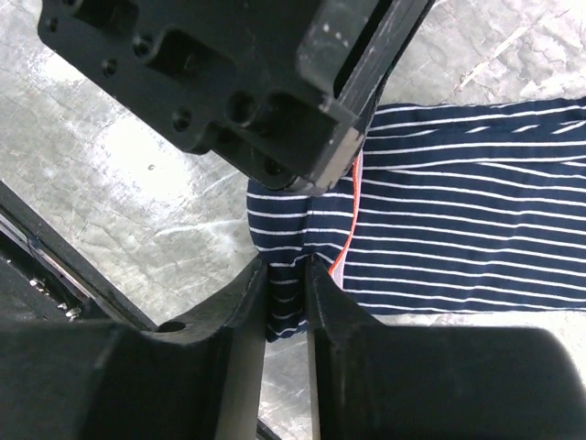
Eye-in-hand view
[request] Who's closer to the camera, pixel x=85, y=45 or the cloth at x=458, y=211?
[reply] pixel x=85, y=45
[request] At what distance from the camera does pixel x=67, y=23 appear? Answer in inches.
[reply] 2.6
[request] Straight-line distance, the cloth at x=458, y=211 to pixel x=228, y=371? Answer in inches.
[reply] 4.9
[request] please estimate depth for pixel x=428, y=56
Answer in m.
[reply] 0.156
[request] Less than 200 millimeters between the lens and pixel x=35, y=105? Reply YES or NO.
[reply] YES.
